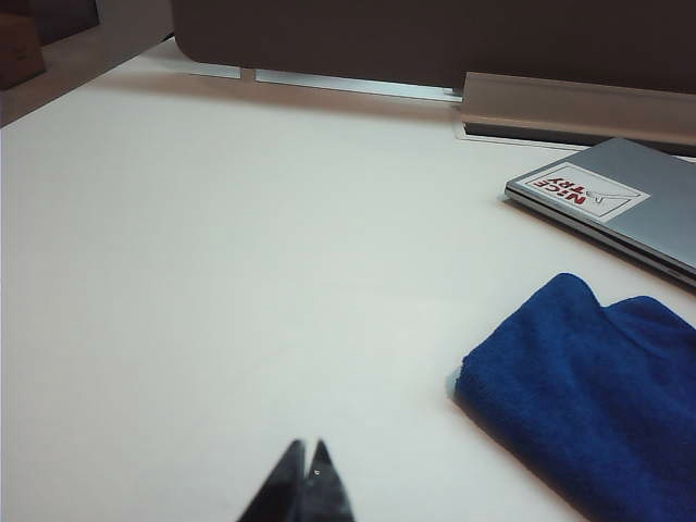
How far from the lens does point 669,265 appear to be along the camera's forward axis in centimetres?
38.7

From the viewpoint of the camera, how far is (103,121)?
57.8cm

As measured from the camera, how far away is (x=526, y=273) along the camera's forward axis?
1.262ft

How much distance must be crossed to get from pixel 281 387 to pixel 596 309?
0.20 metres

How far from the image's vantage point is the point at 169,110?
24.63 inches

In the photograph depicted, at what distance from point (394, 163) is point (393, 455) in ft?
1.18

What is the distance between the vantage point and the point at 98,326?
11.92 inches

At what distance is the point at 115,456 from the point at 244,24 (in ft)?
2.08

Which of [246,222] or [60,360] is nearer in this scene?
[60,360]

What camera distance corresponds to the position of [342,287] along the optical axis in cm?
35.1

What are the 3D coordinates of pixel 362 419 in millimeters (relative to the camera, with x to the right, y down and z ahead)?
(3, 83, 261)

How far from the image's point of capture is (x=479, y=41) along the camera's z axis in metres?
0.68

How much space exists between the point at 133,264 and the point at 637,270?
39.0cm

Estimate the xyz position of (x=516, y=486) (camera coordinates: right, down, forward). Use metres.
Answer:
(0.075, 0.107, 0.236)

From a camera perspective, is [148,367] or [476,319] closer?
[148,367]

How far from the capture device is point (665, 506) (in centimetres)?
22.2

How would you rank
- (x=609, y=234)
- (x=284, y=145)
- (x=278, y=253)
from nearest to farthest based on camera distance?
(x=278, y=253) < (x=609, y=234) < (x=284, y=145)
